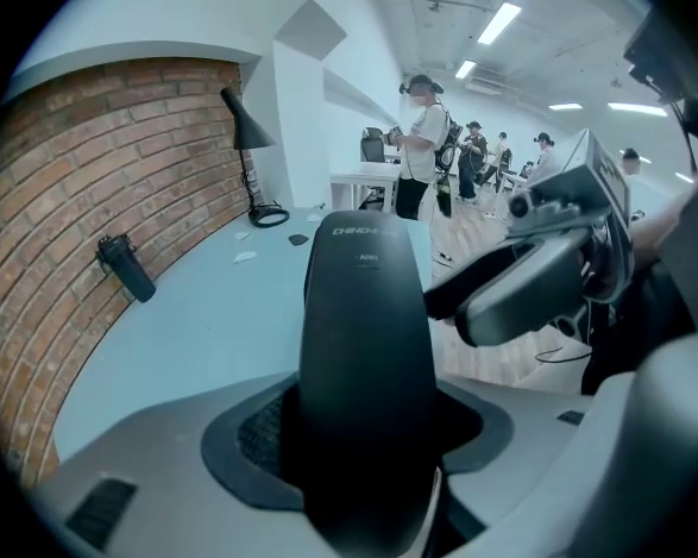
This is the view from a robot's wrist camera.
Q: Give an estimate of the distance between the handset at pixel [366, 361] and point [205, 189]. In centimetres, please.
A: 79.1 centimetres.
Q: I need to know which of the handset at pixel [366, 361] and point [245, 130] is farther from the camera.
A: Point [245, 130].
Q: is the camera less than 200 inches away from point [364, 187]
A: Yes.
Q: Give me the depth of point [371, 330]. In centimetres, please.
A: 9.0 centimetres.
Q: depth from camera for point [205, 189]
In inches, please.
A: 20.9 inches.
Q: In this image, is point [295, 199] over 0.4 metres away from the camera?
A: Yes.
